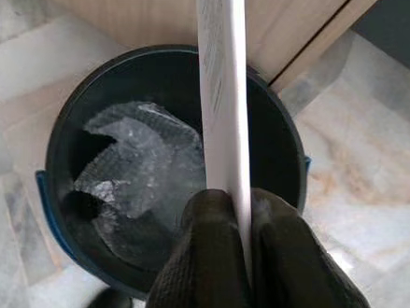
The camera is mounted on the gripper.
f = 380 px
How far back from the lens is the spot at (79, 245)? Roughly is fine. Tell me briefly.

Around 413 mm.

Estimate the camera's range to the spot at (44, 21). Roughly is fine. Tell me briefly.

702 mm or so.

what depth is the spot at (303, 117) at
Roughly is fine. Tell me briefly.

Depth: 770 mm.

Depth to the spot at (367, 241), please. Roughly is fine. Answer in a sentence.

The camera is 752 mm from the spot at (367, 241).

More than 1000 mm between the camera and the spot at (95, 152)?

No.

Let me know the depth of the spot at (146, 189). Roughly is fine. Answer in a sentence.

The depth is 579 mm.

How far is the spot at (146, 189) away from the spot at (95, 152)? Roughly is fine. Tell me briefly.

About 101 mm.

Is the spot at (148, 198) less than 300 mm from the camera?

No.

